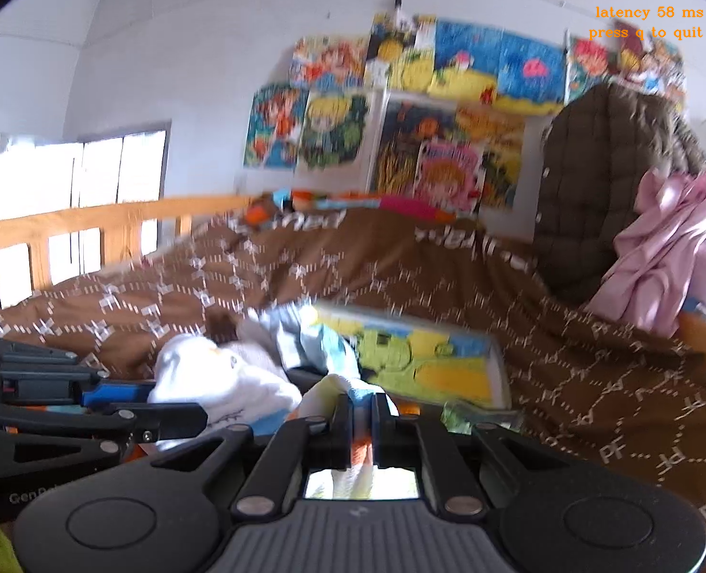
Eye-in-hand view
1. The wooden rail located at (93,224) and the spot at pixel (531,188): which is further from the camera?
spot at pixel (531,188)
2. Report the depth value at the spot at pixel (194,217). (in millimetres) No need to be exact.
906
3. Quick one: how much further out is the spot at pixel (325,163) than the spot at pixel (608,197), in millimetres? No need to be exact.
633
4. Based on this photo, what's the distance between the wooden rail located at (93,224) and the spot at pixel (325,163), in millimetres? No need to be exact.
917
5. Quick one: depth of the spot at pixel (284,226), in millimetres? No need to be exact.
892
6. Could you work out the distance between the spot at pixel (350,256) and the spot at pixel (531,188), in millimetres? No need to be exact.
790
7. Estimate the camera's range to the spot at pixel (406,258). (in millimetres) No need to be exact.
781
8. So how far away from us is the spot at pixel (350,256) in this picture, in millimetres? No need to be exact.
785
